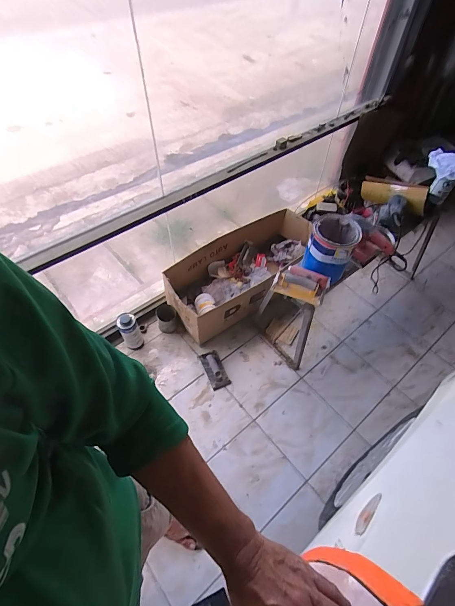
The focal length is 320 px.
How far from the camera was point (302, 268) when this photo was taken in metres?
1.233

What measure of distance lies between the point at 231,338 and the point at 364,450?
746 mm

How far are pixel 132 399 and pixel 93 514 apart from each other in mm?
119

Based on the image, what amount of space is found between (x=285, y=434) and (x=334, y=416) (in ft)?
0.758

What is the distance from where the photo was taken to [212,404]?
140.9 cm

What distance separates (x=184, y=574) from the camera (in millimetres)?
1088

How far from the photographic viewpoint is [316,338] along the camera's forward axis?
1.622 meters

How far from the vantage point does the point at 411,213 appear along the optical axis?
1.407m

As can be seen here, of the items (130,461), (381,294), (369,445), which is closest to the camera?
(130,461)

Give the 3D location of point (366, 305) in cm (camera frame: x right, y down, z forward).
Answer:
(73.9, 1.2, 172.4)

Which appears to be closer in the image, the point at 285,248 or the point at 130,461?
the point at 130,461

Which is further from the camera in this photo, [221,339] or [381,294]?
[381,294]

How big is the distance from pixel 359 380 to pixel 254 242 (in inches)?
34.91

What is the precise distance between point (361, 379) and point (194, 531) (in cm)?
132.8

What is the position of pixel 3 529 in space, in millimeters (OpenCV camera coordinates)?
(-134, 136, 193)

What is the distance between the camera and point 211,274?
1.694 meters

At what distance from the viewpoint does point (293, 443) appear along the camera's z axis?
135.1cm

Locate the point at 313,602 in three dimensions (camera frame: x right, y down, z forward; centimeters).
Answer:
(9.2, 31.9, 34.4)

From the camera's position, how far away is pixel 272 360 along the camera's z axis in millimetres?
1547

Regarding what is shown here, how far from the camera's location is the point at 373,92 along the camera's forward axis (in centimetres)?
168.2

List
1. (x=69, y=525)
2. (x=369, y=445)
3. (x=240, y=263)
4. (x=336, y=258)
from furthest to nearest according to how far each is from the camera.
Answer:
(x=240, y=263) > (x=369, y=445) > (x=336, y=258) > (x=69, y=525)

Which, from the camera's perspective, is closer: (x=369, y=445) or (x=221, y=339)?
(x=369, y=445)

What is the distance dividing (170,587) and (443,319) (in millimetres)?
1769
